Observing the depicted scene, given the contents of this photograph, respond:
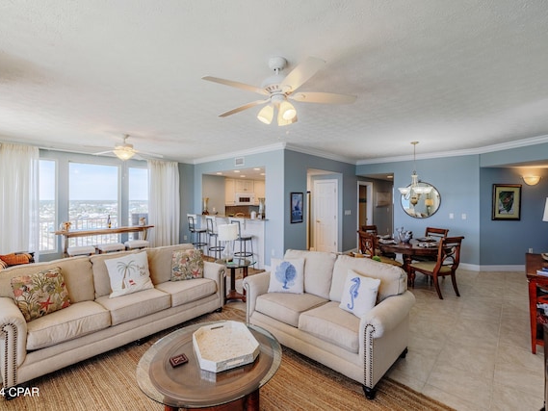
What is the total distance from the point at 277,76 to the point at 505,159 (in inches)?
213

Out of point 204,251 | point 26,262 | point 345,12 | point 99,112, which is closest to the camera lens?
point 345,12

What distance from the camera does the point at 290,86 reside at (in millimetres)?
1957

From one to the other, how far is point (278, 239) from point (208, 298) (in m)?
2.36

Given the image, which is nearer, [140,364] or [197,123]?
[140,364]

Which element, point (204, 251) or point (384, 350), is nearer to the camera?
point (384, 350)

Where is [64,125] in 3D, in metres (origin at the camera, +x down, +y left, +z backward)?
(-1.23, 3.23, -4.15)

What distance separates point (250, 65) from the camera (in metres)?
2.22

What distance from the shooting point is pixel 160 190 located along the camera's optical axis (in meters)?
7.17

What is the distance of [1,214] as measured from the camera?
196 inches

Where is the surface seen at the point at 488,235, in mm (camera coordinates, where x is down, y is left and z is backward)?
(631, -4551, -5561)

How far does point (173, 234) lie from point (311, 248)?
154 inches

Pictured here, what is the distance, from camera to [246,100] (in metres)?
2.97

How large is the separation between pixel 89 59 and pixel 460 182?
6677 millimetres

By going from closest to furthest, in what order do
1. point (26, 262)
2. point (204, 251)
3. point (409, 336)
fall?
point (409, 336) < point (26, 262) < point (204, 251)

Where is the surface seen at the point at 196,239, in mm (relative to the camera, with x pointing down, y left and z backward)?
(970, 2216, -7706)

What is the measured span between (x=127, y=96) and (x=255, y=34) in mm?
1871

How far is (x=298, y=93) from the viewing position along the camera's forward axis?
2.07m

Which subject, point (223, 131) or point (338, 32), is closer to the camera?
point (338, 32)

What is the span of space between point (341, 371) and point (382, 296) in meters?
0.74

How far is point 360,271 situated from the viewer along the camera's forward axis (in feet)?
8.66

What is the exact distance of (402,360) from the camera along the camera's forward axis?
8.18 feet

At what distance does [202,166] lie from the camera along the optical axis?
301 inches
